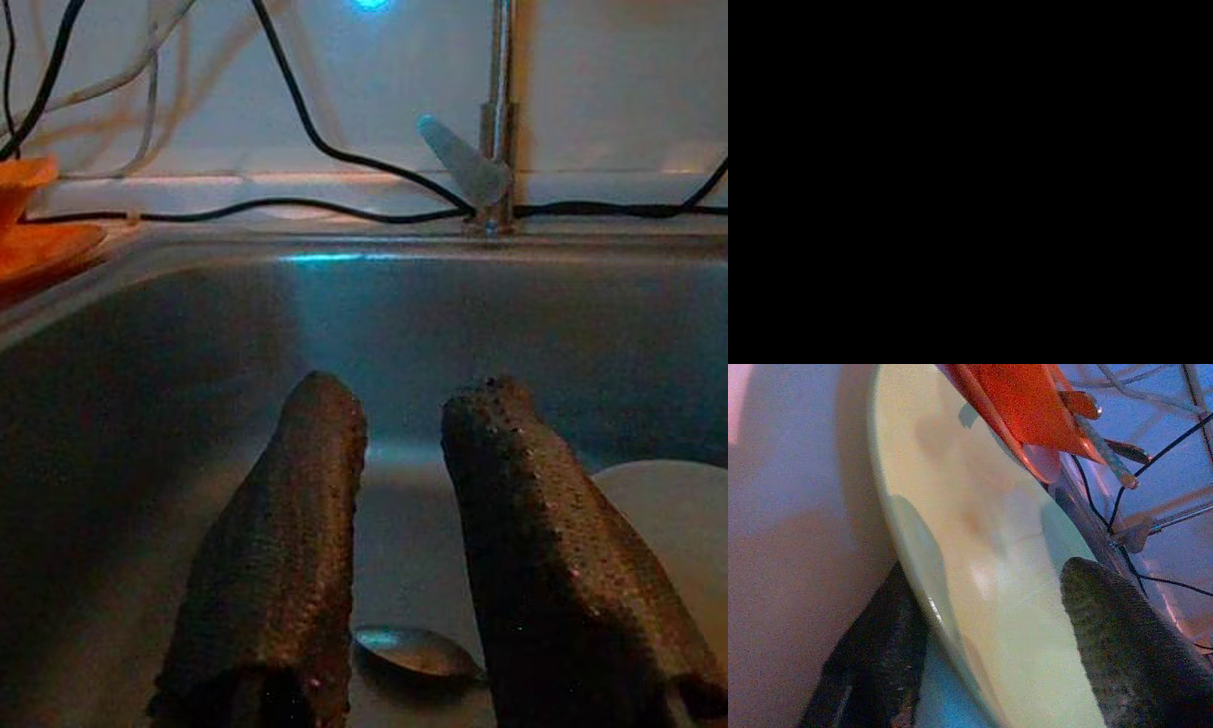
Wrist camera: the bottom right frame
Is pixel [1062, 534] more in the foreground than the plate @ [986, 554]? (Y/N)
N
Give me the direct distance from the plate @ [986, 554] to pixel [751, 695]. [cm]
About 10.6 centimetres, straight-line.
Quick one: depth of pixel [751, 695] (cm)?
The depth is 6.4 centimetres.
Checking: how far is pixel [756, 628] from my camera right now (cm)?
It's 6.8 centimetres away.
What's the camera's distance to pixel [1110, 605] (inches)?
3.0 inches, roughly.
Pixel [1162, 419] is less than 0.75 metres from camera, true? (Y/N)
Y
